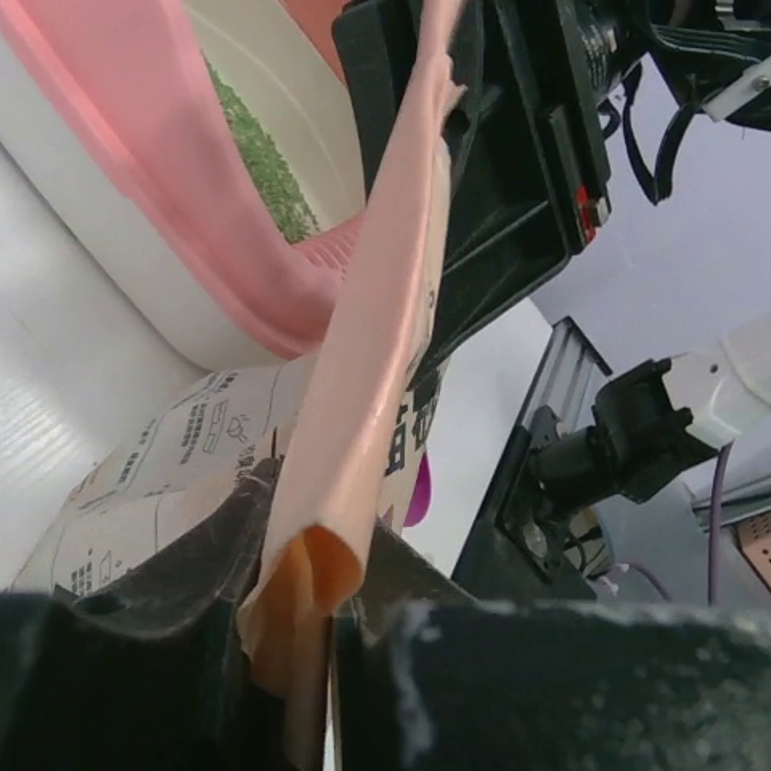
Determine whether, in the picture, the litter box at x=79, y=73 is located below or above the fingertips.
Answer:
Above
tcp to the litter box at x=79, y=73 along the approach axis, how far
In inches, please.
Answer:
10 in
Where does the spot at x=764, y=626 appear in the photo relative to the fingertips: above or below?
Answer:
Below
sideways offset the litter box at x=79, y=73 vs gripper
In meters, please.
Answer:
Left by 0.12 m
